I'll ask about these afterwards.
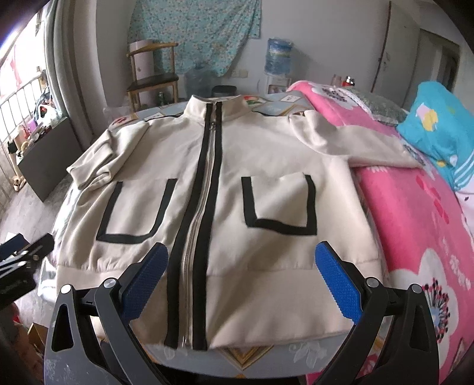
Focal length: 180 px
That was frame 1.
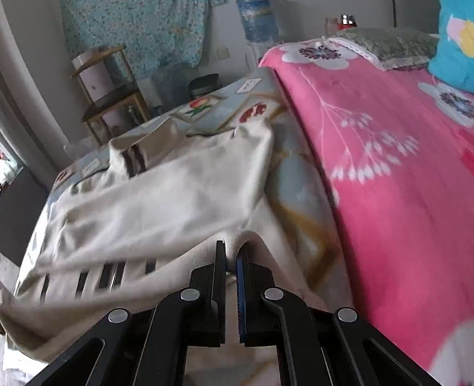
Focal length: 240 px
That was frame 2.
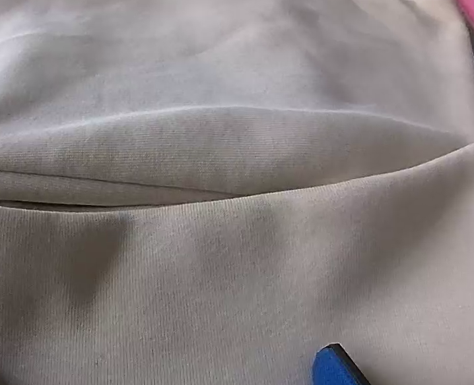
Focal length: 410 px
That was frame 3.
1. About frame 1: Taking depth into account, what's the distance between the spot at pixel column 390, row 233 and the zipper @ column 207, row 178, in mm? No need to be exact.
around 340 mm
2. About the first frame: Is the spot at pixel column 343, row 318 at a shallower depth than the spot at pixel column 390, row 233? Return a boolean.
true
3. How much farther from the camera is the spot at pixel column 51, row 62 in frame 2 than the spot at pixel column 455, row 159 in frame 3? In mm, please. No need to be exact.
1026 mm
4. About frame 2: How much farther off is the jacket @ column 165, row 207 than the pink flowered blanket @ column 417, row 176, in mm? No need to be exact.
around 90 mm
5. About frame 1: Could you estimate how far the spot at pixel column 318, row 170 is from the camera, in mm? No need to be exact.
around 296 mm
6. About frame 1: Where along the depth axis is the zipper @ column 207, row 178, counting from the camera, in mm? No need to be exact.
around 278 mm
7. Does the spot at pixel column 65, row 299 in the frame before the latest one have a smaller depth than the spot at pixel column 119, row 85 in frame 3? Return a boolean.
false
